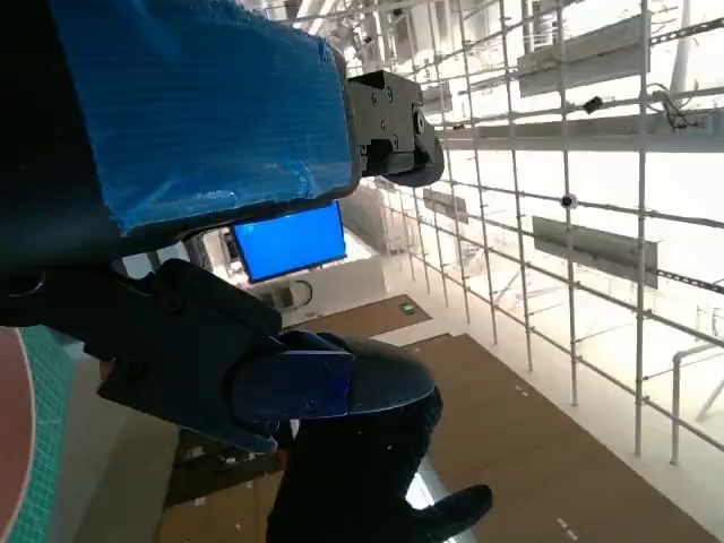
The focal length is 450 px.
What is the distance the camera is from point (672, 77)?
2230mm

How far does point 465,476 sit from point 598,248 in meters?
1.748

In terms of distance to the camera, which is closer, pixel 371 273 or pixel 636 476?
pixel 636 476

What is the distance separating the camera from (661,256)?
2.661 m

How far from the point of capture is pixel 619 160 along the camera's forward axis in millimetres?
2685

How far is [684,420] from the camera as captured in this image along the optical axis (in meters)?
2.656

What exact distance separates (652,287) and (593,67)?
1394 millimetres

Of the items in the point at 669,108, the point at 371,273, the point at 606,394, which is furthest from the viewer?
the point at 371,273

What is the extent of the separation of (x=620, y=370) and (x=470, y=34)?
2.857m

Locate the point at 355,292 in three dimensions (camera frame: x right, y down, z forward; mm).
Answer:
(-49, 183, 4520)

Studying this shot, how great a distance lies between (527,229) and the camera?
363.5cm

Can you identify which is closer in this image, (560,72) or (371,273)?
(560,72)

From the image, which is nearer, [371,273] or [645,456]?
[645,456]

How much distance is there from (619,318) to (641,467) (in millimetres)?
954

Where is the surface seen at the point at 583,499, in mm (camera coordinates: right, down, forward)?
(1186, 1199, 2340)

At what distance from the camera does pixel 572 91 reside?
111.44 inches

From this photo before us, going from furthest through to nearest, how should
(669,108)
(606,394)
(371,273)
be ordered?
(371,273) → (606,394) → (669,108)

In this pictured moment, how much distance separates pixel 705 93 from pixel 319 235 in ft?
6.810

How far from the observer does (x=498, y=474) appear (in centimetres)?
253.9

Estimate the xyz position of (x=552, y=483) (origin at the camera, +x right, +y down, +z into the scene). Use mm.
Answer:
(1066, 1162, 2442)

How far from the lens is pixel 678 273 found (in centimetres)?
259.7

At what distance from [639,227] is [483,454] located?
65.85 inches

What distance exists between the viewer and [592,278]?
3.150 metres
